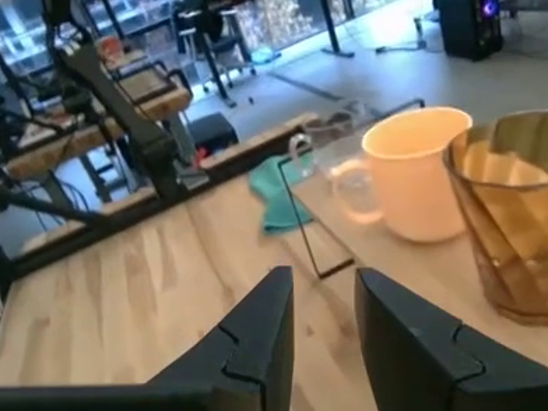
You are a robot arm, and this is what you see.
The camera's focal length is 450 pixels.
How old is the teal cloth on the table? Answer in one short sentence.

I can't tell its age from the photo.

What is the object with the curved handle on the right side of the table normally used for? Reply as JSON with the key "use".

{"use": "holding drinks"}

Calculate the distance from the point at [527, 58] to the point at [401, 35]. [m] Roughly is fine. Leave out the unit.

1.6

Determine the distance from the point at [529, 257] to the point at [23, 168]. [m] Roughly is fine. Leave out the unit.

1.9

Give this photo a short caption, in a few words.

Gripper above a wooden workbench

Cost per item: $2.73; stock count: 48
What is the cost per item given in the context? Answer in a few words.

$2.73 per item

